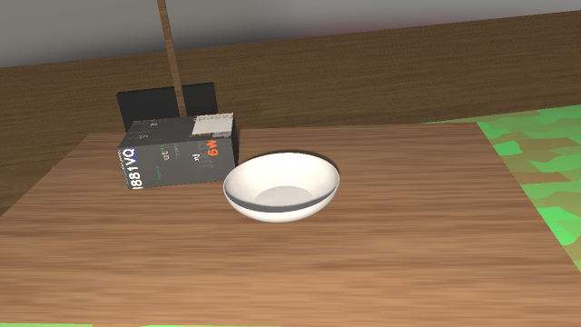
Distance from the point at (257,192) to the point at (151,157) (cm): 14
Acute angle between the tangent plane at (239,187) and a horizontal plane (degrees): 43
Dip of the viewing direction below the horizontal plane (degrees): 29
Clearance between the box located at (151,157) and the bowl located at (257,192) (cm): 2
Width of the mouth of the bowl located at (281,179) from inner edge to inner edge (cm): 13
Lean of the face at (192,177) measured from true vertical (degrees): 0
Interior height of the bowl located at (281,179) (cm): 3
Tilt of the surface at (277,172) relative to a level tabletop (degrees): 39
